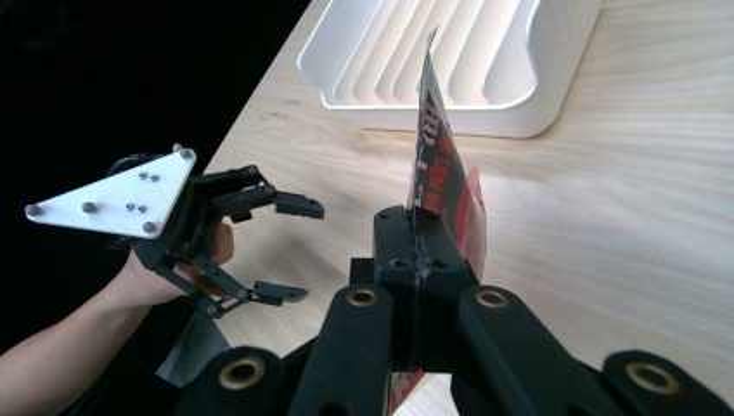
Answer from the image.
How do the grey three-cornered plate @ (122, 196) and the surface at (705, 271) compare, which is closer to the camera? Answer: The surface at (705, 271).
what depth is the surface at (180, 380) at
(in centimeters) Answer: Roughly 141 cm.
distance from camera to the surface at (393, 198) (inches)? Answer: Roughly 13 in.
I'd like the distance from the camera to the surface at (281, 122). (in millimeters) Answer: Roughly 533 mm.
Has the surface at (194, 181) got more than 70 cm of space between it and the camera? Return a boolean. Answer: False
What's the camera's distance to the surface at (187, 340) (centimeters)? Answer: Roughly 147 cm.
